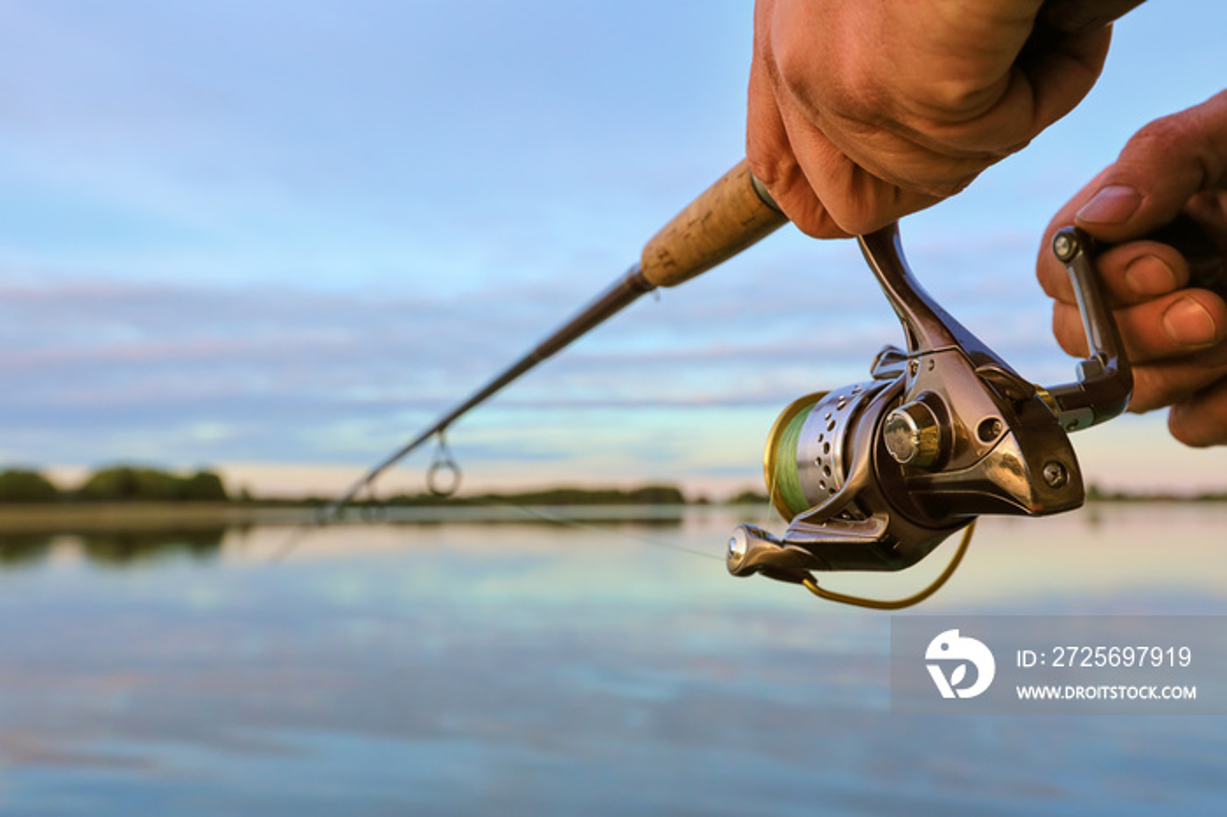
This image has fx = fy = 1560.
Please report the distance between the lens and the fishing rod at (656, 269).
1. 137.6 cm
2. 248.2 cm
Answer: 1.
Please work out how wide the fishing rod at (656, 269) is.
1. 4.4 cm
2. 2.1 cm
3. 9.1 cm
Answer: 2.
